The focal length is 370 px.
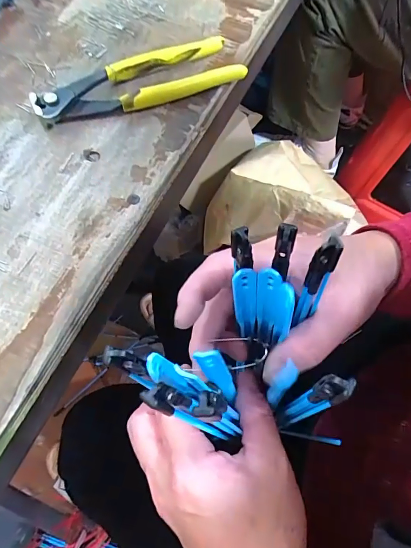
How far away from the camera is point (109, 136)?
28.8 cm

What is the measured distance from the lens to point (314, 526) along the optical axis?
232 mm

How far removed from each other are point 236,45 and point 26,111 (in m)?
0.19

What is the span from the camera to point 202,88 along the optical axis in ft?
0.99

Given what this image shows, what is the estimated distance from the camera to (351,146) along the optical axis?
133.6 cm

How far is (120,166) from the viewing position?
0.28m

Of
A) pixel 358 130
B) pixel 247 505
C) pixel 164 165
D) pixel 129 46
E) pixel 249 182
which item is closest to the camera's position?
pixel 247 505

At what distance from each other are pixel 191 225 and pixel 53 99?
0.60 meters

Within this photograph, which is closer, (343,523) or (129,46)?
(343,523)

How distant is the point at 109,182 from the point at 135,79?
0.11 metres

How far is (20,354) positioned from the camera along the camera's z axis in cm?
21.4

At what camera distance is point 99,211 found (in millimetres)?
256

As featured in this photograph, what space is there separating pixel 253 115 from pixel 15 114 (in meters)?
0.73

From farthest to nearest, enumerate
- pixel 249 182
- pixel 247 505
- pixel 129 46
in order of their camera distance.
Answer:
pixel 249 182 → pixel 129 46 → pixel 247 505

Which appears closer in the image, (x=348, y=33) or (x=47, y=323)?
(x=47, y=323)

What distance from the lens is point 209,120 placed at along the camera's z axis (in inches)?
11.93

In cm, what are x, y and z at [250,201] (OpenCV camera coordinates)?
(7.9, -12.5, 64.1)

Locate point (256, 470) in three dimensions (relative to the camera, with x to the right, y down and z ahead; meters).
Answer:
(0.026, 0.097, 0.184)

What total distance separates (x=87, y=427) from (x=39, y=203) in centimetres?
31.1

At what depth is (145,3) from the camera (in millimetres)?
367

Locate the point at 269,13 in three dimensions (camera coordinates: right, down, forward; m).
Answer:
(0.062, -0.250, 0.355)

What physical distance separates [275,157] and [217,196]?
0.15 meters
